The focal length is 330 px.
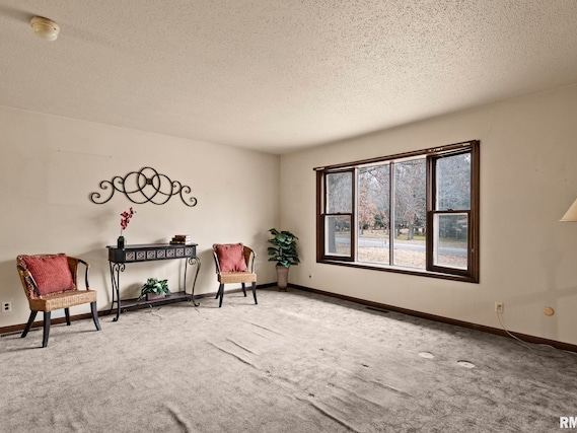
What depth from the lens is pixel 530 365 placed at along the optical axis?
271cm

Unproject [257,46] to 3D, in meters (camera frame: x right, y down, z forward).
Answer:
(-0.23, -1.22, 2.36)

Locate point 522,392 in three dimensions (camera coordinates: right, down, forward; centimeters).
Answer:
(160, 120, 228)

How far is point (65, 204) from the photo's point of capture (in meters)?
3.94

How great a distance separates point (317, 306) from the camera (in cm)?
461

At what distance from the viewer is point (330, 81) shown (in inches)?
117

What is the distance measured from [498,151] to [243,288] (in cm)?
372

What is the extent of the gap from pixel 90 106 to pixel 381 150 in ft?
11.9

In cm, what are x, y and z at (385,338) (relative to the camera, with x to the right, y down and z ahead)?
(98, 122, 334)

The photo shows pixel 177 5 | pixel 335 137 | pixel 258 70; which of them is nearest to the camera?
pixel 177 5

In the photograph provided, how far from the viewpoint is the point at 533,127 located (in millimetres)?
3259

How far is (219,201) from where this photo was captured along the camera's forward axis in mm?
5348

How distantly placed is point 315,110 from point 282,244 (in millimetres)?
2621

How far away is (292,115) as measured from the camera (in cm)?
387

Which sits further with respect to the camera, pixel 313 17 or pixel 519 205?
pixel 519 205

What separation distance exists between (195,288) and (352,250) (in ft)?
8.11

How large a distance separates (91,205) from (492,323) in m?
4.83

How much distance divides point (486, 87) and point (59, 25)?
3.46 metres

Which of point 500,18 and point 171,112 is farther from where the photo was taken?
point 171,112

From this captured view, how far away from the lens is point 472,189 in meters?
3.70

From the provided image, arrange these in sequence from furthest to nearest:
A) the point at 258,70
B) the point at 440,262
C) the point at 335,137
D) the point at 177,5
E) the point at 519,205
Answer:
1. the point at 335,137
2. the point at 440,262
3. the point at 519,205
4. the point at 258,70
5. the point at 177,5

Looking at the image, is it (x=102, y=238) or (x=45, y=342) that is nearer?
(x=45, y=342)

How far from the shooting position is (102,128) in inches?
166
